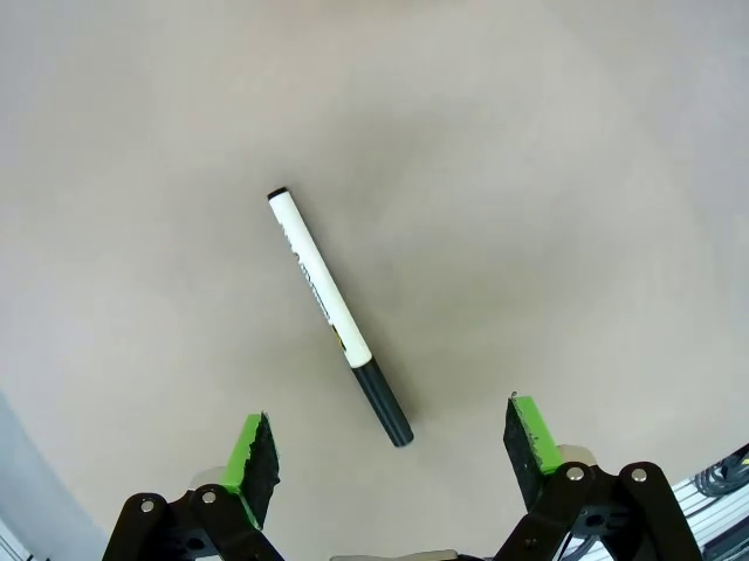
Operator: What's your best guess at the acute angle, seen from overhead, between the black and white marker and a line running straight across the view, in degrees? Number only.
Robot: 64
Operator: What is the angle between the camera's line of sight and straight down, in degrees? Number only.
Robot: 18
